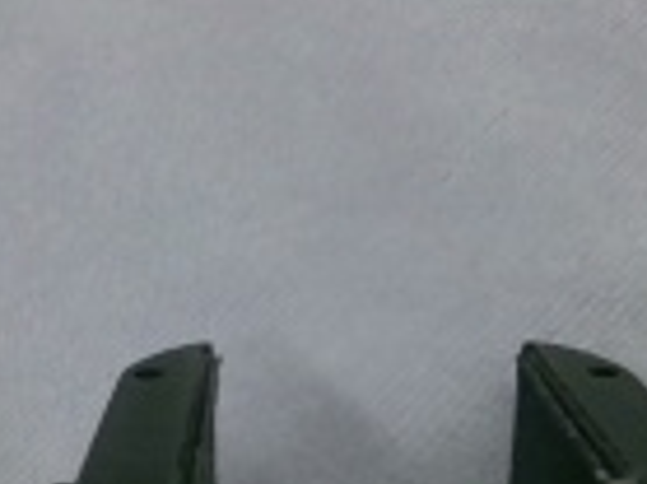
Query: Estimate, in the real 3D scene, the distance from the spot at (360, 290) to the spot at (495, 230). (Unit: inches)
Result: 0.9 in.
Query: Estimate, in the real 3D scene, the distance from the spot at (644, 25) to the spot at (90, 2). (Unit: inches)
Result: 3.9 in.
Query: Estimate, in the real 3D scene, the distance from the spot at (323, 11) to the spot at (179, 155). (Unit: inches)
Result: 1.4 in.
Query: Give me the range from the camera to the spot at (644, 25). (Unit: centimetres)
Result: 17.4 cm.
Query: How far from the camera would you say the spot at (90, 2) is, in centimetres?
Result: 19.3 cm.
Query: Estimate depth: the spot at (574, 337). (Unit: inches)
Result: 5.7 in.
